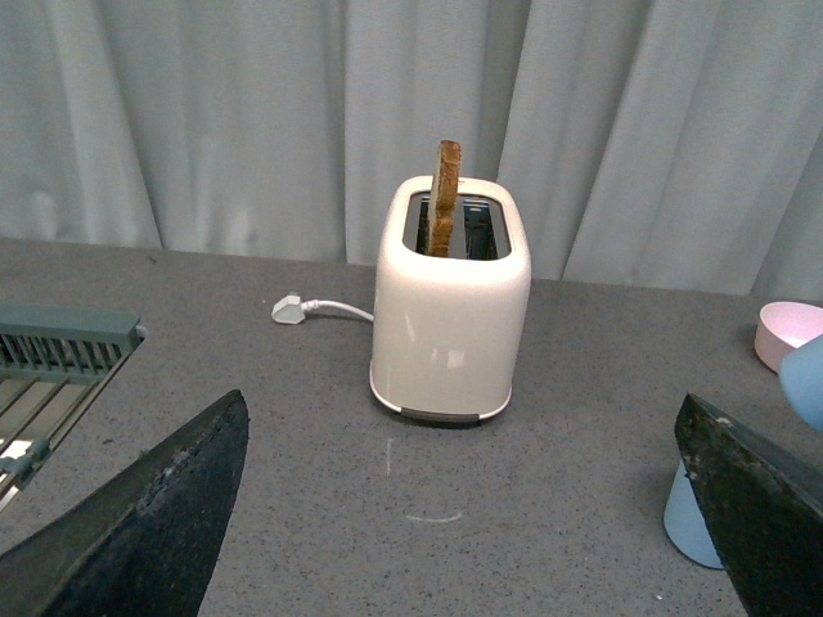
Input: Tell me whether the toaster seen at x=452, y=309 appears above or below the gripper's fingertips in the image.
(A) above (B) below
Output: A
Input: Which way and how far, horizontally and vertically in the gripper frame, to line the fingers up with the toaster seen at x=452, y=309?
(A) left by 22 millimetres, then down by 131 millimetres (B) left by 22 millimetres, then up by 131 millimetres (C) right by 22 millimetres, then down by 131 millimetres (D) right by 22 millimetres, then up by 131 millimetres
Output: C
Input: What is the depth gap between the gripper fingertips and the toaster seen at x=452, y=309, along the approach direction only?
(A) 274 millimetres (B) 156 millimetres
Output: A
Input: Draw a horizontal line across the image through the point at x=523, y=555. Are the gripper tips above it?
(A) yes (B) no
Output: A
